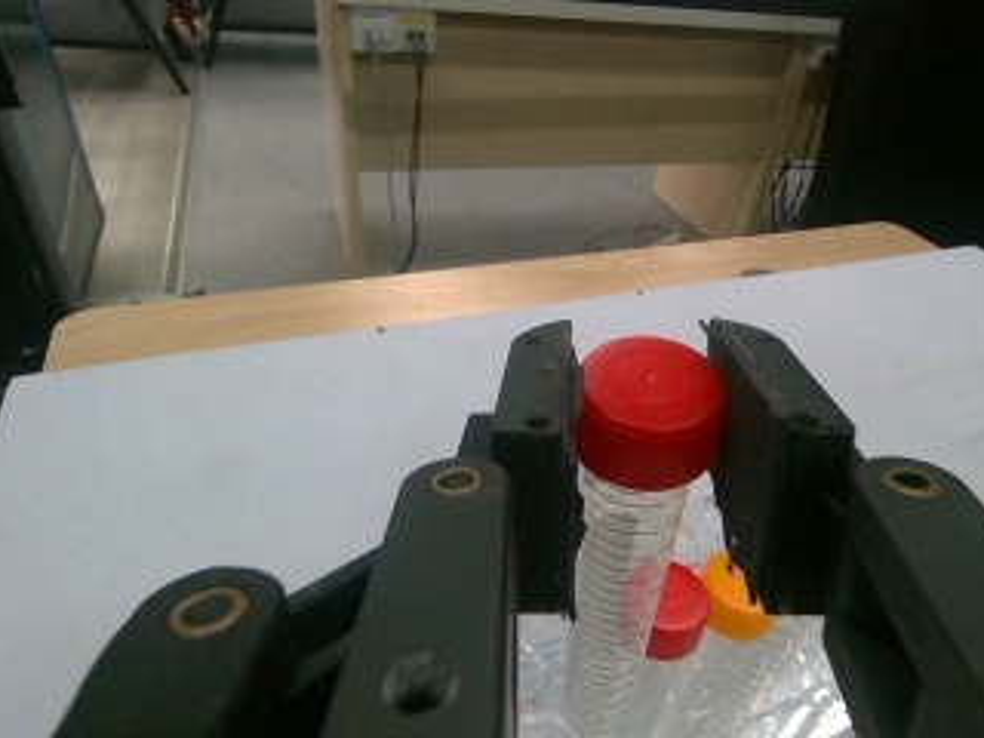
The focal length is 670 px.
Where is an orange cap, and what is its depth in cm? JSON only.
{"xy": [736, 619], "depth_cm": 16.3}
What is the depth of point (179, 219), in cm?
194.7
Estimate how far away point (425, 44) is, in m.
1.410
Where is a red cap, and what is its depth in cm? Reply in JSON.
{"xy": [650, 385], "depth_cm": 10.2}
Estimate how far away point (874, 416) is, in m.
0.431
